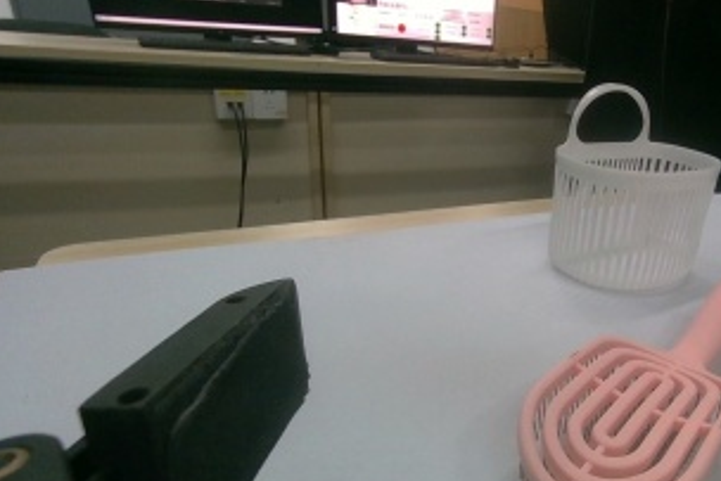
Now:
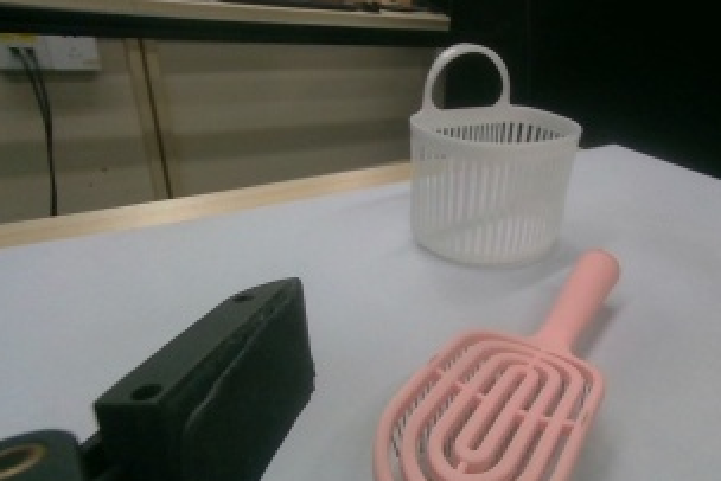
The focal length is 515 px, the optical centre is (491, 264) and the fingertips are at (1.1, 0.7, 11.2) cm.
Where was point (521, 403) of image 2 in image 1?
[657, 404]
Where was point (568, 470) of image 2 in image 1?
[705, 467]
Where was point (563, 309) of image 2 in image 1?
[698, 330]
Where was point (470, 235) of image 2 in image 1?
[606, 260]
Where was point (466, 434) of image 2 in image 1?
[604, 423]
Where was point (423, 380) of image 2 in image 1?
[564, 372]
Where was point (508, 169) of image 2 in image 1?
[647, 198]
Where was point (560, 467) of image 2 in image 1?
[697, 463]
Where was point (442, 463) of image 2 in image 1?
[581, 444]
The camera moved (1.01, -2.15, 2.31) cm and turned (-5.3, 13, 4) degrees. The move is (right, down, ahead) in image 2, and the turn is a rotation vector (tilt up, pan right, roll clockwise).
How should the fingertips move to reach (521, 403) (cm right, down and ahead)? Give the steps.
Same point in image 1: (657, 404)
Lens distortion: small
With the camera's turn undone = (657, 404) rotated by (5.3, -13, -4) degrees = (540, 341)
Parallax in y = 341 - 403 = -62 px
Pixels from centre = 341 - 264 = 77 px
Depth = (focal length * move down - pixels from centre * move ahead) / parallax = (515 * (-2.15) - 77 * 2.31) / (-62) = (-1107.25 - 177.87) / (-62) = -1285.12 / (-62) = 20.7 cm
Right of the camera = (x - centre x) * depth / focal length = (521 - 491) * 20.7 / 515 = 1.2 cm
Down from the camera = (y - centre y) * depth / focal length = (403 - 264) * 20.7 / 515 = 5.6 cm
From the fingertips = (right, down, depth) - fingertips = (1.2, 5.6, 20.7) - (1.1, 0.7, 11.2) = (0.1, 4.9, 9.5) cm
Between the fingers? no
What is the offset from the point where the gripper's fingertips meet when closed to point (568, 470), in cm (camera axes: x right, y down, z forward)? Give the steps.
Same point in image 1: (705, 467)
Lens distortion: small
With the camera's turn undone = (705, 467) rotated by (5.3, -13, -4) degrees = (584, 393)
Parallax in y = 393 - 470 = -77 px
Pixels from centre = 393 - 264 = 129 px
Depth = (focal length * move down - pixels from centre * move ahead) / parallax = (515 * (-2.15) - 129 * 2.31) / (-77) = (-1107.25 - 297.99) / (-77) = -1405.24 / (-77) = 18.2 cm
Right of the camera = (x - centre x) * depth / focal length = (568 - 491) * 18.2 / 515 = 2.7 cm
Down from the camera = (y - centre y) * depth / focal length = (470 - 264) * 18.2 / 515 = 7.3 cm
From the fingertips = (right, down, depth) - fingertips = (2.7, 7.3, 18.2) - (1.1, 0.7, 11.2) = (1.6, 6.6, 7.0) cm
Between the fingers? no
